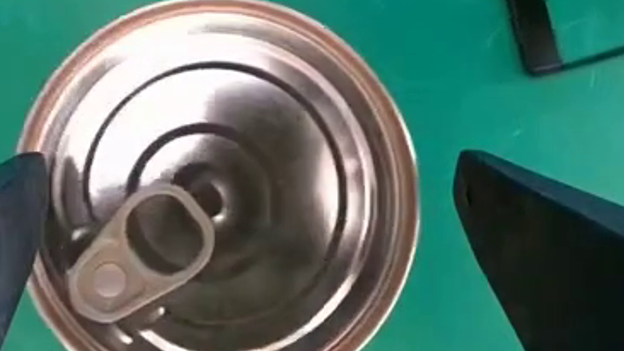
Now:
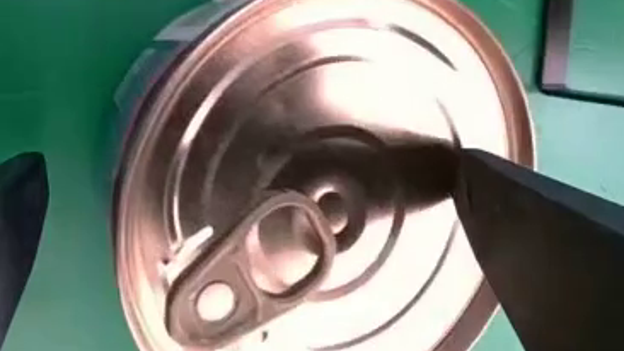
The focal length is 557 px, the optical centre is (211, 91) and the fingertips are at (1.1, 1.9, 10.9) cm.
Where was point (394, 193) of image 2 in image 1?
[263, 183]
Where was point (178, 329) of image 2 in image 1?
[80, 305]
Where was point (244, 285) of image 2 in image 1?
[131, 265]
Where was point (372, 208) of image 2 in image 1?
[257, 195]
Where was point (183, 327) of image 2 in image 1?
[84, 303]
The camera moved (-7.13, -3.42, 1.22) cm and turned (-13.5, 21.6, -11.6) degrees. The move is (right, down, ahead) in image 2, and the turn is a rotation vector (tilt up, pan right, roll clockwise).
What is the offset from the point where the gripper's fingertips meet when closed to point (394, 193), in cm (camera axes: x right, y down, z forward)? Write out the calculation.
In image 1: (263, 183)
Lens distortion: small
Without the rotation = (263, 183) rotated by (13.5, -21.6, 11.6) degrees = (43, 38)
Parallax in x = 43 - 394 = -351 px
Pixels from centre = 43 - 211 = -168 px
Depth = (focal length · move right - pixels from centre · move ahead) / parallax = (557 · (-7.13) - (-168) · 1.22) / (-351) = (-3971.41 - (-204.96)) / (-351) = -3766.45 / (-351) = 10.7 cm
Right of the camera = (x - centre x) · depth / focal length = (394 - 211) · 10.7 / 557 = 3.5 cm
Down from the camera = (y - centre y) · depth / focal length = (193 - 91) · 10.7 / 557 = 2.0 cm
Offset = (right, down, depth) - fingertips = (3.5, 2.0, 10.7) - (1.1, 1.9, 10.9) = (2.4, 0.1, -0.2) cm
Would closing now pinch that exact spot? maybe
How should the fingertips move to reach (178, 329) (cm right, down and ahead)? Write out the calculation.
In image 1: (80, 305)
Lens distortion: small
Without the rotation = (80, 305) rotated by (13.5, -21.6, 11.6) degrees = (-195, 133)
Parallax in x = -195 - 178 = -373 px
Pixels from centre = -195 - 211 = -406 px
Depth = (focal length · move right - pixels from centre · move ahead) / parallax = (557 · (-7.13) - (-406) · 1.22) / (-373) = (-3971.41 - (-495.32)) / (-373) = -3476.09 / (-373) = 9.3 cm
Right of the camera = (x - centre x) · depth / focal length = (178 - 211) · 9.3 / 557 = -0.6 cm
Down from the camera = (y - centre y) · depth / focal length = (329 - 91) · 9.3 / 557 = 4.0 cm
Offset = (right, down, depth) - fingertips = (-0.6, 4.0, 9.3) - (1.1, 1.9, 10.9) = (-1.7, 2.1, -1.6) cm
Would closing now pinch that exact spot? maybe
